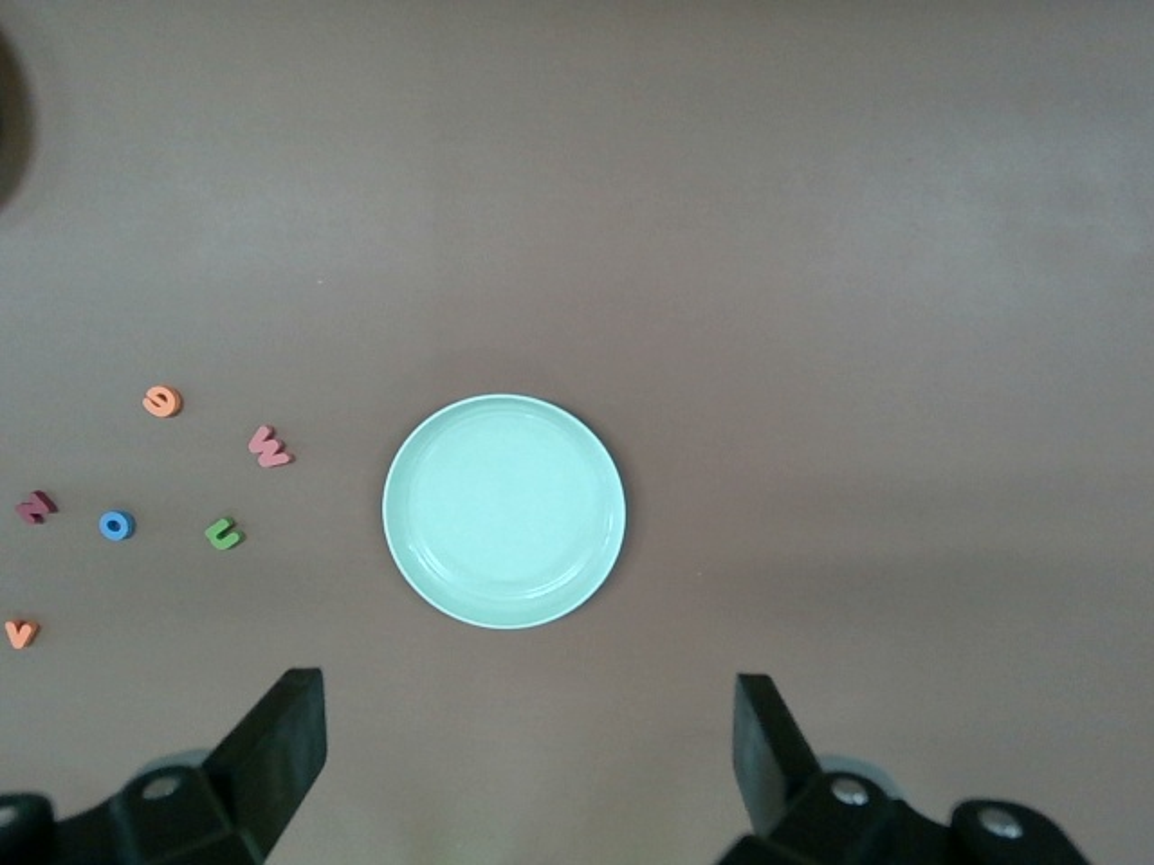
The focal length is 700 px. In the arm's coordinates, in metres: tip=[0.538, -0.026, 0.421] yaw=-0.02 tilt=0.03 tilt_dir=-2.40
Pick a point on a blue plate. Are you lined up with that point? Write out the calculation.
Blue plate: at (502, 509)
Spot straight below the gripper: (575, 438)
Error right in the picture ≈ -0.063 m
Error up in the picture ≈ -0.061 m
Picture right, in the arm's axes = (cos(yaw), sin(yaw)) = (cos(-0.02), sin(-0.02)) = (1.000, -0.020)
Picture up, in the arm's axes = (-sin(yaw), cos(yaw)) = (0.020, 1.000)
Move = error right * picture right + error up * picture up = -0.063 * (1.000, -0.020) + (-0.061) * (0.020, 1.000) = (-0.064, -0.060) m
Goal = tip + move = (0.538, -0.026) + (-0.064, -0.060) = (0.474, -0.086) m
Distance to move = sqrt((-0.064)^2 + (-0.060)^2) = 0.088 m
Lined up (within 0.02 m)? 0.088 >= 0.02, so no
